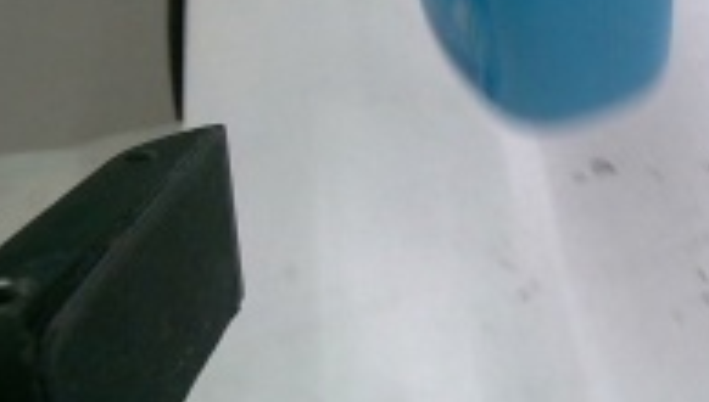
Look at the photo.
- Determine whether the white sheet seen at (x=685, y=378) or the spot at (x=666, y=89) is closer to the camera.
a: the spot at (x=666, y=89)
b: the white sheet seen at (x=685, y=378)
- b
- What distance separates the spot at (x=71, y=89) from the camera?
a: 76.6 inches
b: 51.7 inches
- b
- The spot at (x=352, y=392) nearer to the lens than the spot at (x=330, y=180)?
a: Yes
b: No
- a
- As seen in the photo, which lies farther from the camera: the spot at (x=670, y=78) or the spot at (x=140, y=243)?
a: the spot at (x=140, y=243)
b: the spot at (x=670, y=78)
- b
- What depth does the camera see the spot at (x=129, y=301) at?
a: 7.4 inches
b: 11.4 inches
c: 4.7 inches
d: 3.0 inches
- d
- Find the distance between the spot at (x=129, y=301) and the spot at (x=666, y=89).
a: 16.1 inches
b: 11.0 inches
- b
